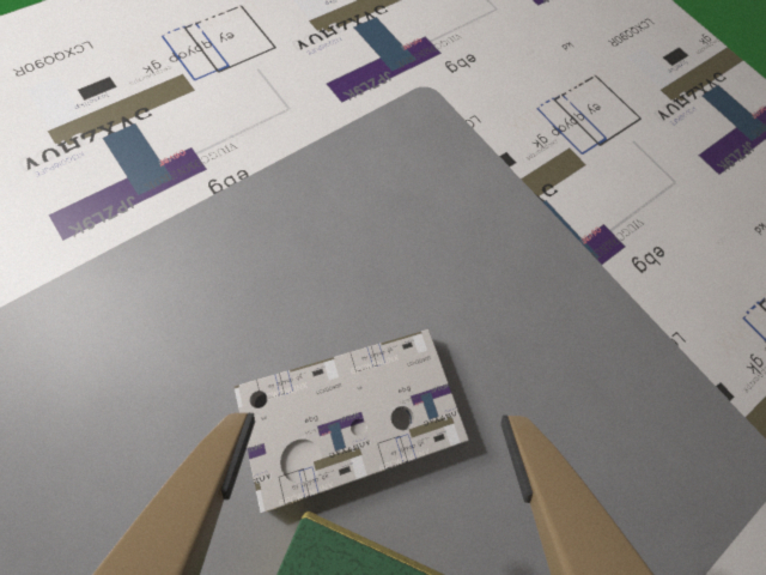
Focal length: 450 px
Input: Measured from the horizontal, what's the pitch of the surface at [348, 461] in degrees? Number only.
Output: 0
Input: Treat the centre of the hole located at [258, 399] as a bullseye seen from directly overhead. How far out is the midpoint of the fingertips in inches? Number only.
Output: 2.7
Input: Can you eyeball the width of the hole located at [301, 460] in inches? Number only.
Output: 1.0
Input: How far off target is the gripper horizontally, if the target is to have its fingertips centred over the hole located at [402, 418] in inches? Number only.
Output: 1.2
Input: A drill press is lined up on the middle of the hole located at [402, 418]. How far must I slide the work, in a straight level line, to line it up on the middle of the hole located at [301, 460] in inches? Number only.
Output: 2.7
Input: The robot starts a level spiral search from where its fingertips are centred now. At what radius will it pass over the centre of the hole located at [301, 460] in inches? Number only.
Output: 1.5
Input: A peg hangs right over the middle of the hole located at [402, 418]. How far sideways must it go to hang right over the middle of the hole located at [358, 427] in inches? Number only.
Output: 1.1
